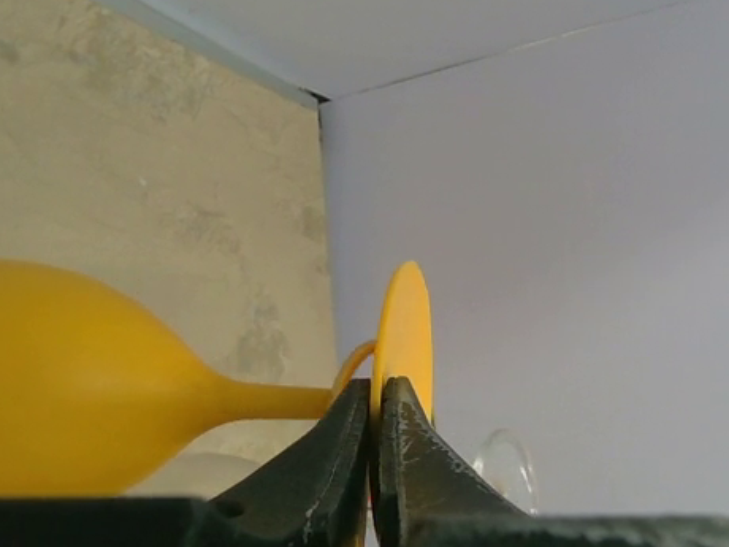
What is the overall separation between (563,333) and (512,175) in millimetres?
196

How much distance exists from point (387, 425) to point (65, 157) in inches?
17.85

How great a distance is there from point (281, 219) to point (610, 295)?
0.380 m

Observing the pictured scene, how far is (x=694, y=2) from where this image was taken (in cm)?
63.8

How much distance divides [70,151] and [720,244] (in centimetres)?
61.4

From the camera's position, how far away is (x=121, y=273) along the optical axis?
1.677 ft

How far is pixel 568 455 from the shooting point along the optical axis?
2.233 ft

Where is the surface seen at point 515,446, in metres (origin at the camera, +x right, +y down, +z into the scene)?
(0.176, 0.201, 0.701)

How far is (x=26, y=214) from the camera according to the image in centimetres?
44.9

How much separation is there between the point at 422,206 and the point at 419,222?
0.067ft

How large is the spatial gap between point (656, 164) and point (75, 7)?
1.881ft

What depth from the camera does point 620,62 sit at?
673 mm

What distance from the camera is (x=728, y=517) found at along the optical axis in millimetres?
603

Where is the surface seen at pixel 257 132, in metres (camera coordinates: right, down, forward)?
(-0.116, -0.155, 0.693)

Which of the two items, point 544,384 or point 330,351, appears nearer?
point 544,384

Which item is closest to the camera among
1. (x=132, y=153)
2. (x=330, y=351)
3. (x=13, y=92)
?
(x=13, y=92)

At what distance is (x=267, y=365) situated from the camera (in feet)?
2.154

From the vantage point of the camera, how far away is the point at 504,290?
2.378ft

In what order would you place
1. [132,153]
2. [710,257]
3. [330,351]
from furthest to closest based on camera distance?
[330,351], [710,257], [132,153]

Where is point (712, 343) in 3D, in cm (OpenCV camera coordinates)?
(36.7, 7.3, 61.8)

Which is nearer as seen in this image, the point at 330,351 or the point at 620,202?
the point at 620,202

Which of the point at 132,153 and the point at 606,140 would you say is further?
the point at 606,140

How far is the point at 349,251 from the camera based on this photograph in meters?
0.821
